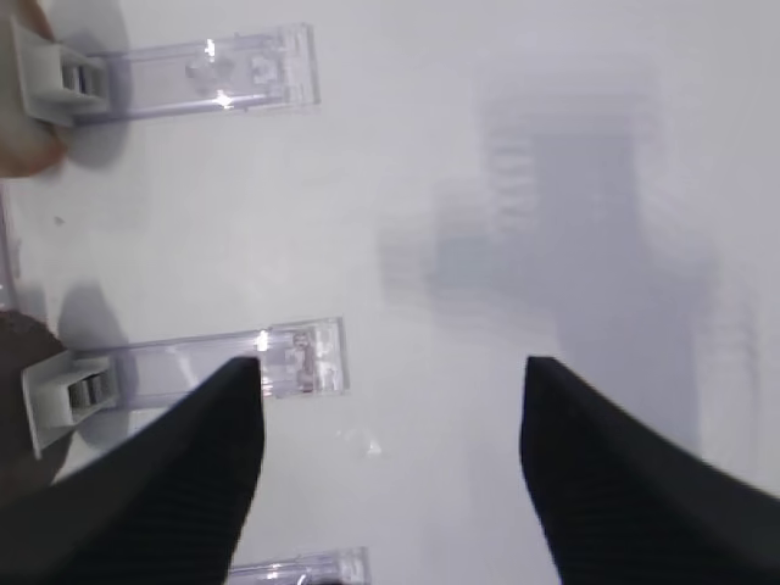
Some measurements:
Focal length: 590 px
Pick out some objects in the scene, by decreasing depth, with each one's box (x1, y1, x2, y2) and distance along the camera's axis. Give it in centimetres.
white plastic clip: [22, 351, 119, 458]; 27.1 cm
white plastic clip: [11, 18, 110, 127]; 25.5 cm

